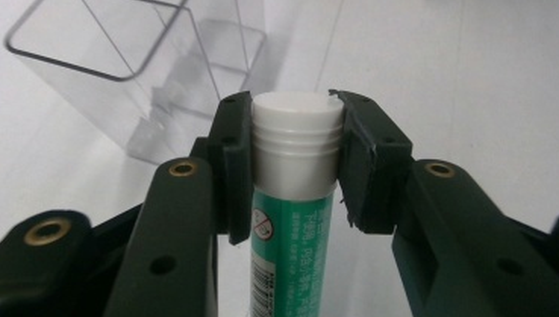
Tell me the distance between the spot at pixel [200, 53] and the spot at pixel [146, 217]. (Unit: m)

I'd say 0.118 m.

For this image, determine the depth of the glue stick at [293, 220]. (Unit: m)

Estimated at 0.094 m.

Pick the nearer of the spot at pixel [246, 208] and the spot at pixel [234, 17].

The closer one is the spot at pixel [246, 208].

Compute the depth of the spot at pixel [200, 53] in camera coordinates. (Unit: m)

The camera is 0.160 m from the spot at pixel [200, 53].

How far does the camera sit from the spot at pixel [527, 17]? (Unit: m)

It's roughly 0.251 m from the lens.

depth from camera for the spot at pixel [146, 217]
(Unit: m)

Roughly 0.061 m from the viewpoint.

